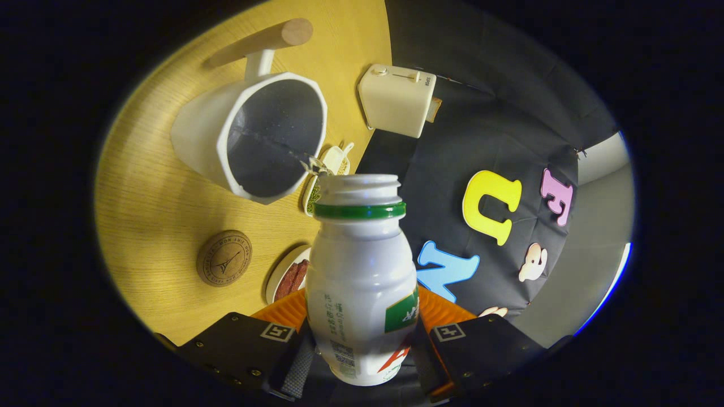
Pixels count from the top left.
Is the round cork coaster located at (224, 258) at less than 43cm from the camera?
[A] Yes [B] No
[A]
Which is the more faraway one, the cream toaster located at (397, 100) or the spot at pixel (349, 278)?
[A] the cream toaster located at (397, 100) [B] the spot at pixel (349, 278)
[A]
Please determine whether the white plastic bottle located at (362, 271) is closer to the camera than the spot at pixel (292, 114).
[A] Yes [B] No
[A]
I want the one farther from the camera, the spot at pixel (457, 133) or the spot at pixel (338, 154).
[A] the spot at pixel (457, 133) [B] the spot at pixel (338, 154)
[A]
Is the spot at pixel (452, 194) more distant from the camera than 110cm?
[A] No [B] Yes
[A]
